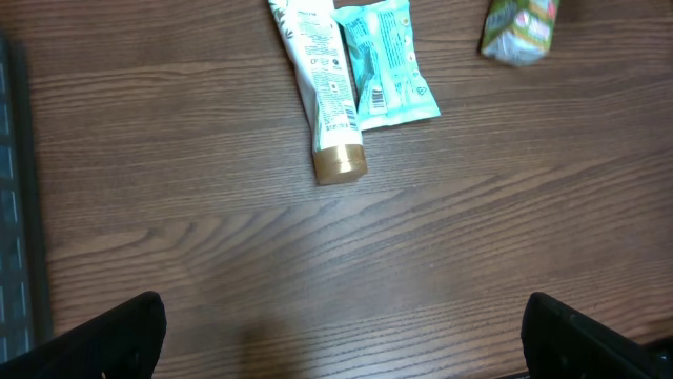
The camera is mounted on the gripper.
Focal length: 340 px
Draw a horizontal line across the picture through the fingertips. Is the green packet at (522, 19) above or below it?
The green packet at (522, 19) appears above the fingertips in the picture.
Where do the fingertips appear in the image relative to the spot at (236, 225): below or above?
In the image, the fingertips are below the spot at (236, 225).
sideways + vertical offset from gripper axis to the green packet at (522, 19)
The gripper is lined up with the green packet at (522, 19) once it moves 0.182 metres to the right and 0.076 metres up.
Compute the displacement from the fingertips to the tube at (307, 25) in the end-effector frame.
To touch the tube at (307, 25), the robot must shift its gripper 0.029 metres to the left, 0.070 metres up and 0.295 metres forward.
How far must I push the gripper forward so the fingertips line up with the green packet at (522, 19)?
Measured along the approach axis, the fingertips are short of the green packet at (522, 19) by 0.305 metres.
